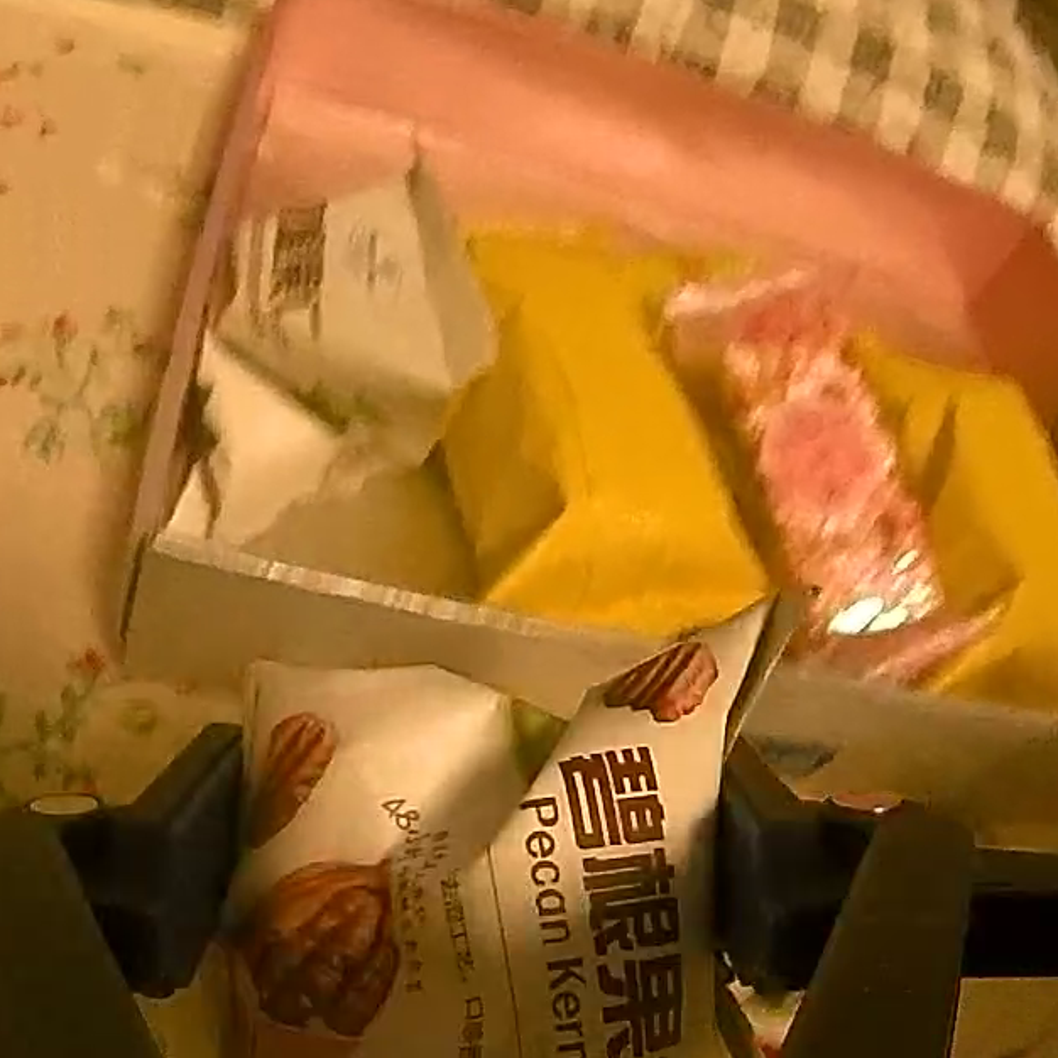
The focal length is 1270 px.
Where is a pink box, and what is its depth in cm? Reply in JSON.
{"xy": [533, 119], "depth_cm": 35.5}
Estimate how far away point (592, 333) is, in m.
0.257
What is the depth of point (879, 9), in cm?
39.5
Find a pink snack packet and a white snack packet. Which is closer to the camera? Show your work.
Pink snack packet: at (758, 349), depth ~ 26.7 cm
White snack packet: at (467, 898), depth ~ 11.1 cm
Depths: 11.1 < 26.7
Answer: white snack packet
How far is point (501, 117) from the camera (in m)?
0.354
